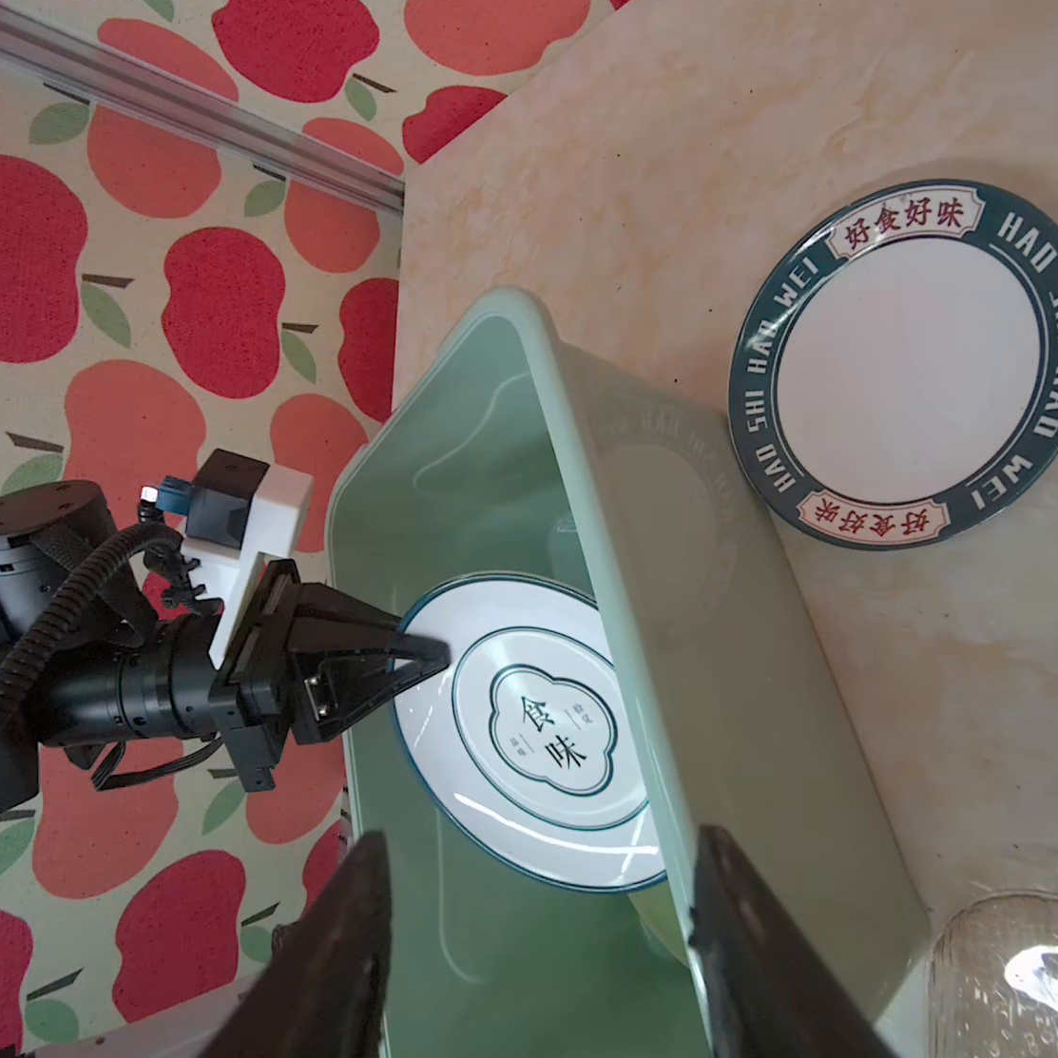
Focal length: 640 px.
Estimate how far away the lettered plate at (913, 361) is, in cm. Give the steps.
Real span ~ 17.7 cm
Opposite edges: (768, 279), (1056, 451)
Span in the image = sqrt((1056 - 768)**2 + (451 - 279)**2) = 335 px
Depth = focal length * real span / span in the image = 640 * 17.7 / 335 = 33.8 cm
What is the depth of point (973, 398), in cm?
32.0
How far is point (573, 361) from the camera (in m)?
0.278
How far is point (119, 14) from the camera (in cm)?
60.3
